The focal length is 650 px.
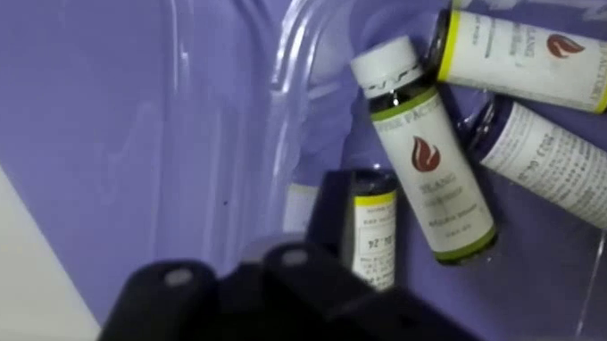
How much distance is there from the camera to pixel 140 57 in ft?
0.809

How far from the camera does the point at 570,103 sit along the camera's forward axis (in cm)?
20.3

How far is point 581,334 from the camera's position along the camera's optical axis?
0.247m

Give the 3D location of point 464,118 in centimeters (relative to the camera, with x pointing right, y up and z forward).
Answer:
(5.5, 1.8, 22.0)

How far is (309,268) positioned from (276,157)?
13.5 cm

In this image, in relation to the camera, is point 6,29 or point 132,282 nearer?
point 132,282

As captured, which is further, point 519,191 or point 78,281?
point 78,281

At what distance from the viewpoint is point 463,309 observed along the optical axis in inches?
9.93

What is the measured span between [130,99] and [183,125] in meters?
0.021

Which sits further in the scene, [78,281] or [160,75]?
[78,281]

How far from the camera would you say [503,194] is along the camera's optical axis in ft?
0.773

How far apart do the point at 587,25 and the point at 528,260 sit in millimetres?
90

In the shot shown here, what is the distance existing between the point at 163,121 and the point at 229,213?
0.138 feet

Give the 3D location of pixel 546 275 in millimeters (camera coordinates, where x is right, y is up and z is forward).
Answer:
(93, -40, 242)

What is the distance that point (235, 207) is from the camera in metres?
0.257

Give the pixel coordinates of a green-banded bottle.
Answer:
(432, 174)

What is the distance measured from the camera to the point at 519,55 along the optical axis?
19.8 cm

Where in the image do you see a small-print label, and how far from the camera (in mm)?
[577, 170], 204 mm

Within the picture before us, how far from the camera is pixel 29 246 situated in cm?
27.8

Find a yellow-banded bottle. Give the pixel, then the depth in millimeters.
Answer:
[525,60], 198 millimeters
